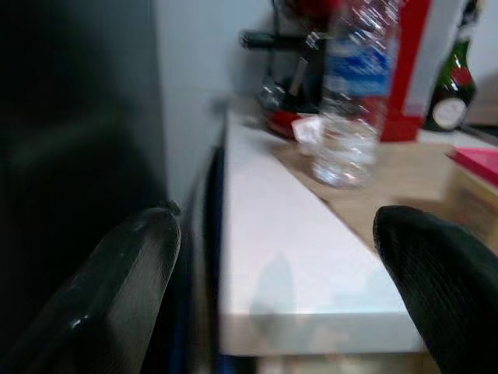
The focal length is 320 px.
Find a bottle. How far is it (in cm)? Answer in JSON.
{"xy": [363, 43], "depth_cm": 27.6}
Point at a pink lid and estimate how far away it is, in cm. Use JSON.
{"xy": [479, 161], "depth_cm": 22.9}
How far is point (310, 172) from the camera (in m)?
0.379
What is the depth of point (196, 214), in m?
0.448
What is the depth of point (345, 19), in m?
0.277
